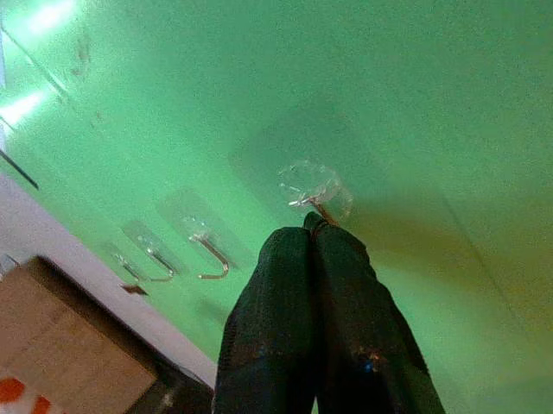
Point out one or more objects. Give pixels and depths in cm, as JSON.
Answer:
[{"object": "cardboard box", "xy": [79, 363], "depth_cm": 75.0}]

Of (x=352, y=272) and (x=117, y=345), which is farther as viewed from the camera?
(x=117, y=345)

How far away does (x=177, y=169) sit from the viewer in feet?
0.490

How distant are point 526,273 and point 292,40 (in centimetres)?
8.2

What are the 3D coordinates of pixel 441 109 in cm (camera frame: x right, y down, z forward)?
(3.4, -1.9, 7.1)

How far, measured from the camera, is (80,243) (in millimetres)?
418

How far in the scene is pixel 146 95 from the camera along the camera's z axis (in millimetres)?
123

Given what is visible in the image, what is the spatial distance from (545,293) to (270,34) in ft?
0.312

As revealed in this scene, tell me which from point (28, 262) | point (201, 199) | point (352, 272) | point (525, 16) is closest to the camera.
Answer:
point (525, 16)

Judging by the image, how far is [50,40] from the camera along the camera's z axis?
13.6cm

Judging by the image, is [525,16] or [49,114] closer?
[525,16]

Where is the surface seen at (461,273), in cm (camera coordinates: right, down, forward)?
(5.3, 2.0, 10.0)

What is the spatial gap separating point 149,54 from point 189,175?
0.052 metres

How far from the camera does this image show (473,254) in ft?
0.307

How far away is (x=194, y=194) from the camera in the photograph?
6.15 inches

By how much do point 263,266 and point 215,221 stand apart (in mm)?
88

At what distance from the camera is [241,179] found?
0.126 meters

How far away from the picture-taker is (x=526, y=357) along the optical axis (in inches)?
4.33
